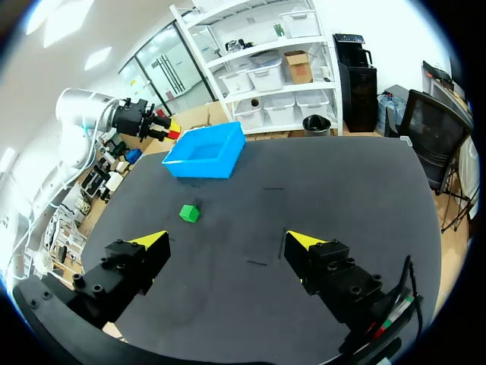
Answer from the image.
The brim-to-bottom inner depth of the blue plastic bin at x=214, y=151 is 68 millimeters.
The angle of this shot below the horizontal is 45°.
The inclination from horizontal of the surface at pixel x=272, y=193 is 0°.
